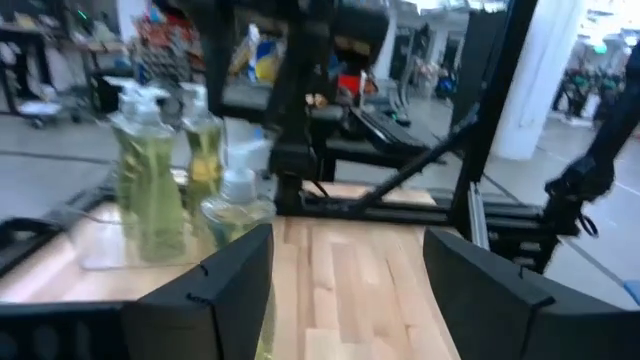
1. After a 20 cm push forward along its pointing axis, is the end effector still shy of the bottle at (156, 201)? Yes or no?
yes
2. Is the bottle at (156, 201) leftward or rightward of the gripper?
left
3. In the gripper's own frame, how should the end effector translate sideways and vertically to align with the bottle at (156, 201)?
25.6 cm to the left; 13.2 cm down
